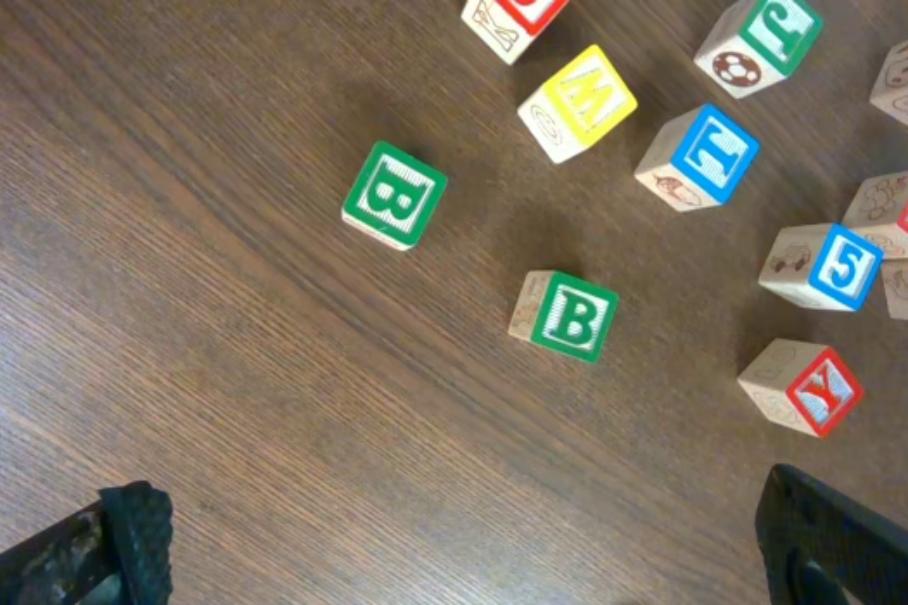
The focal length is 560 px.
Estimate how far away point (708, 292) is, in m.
0.263
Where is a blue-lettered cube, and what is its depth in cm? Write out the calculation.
Pixel: (701, 154)
Opposite edges: (661, 131), (735, 189)
Size in the image = √((735 − 661)² + (189 − 131)²) = 94 px
Real size ≈ 3.9 cm
Distance = focal length × real size / size in the image = 560 × 3.9 / 94 = 23.2 cm
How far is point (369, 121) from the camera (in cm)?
23.2
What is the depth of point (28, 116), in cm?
20.9
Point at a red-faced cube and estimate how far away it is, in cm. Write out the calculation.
Pixel: (798, 381)
Opposite edges: (770, 418), (835, 353)
Size in the image = √((835 − 770)² + (418 − 353)²) = 92 px
Real size ≈ 4.1 cm
Distance = focal length × real size / size in the image = 560 × 4.1 / 92 = 25.0 cm
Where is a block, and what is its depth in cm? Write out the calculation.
Pixel: (581, 102)
Opposite edges: (537, 139), (617, 75)
Size in the image = √((617 − 537)² + (139 − 75)²) = 102 px
Real size ≈ 3.9 cm
Distance = focal length × real size / size in the image = 560 × 3.9 / 102 = 21.4 cm
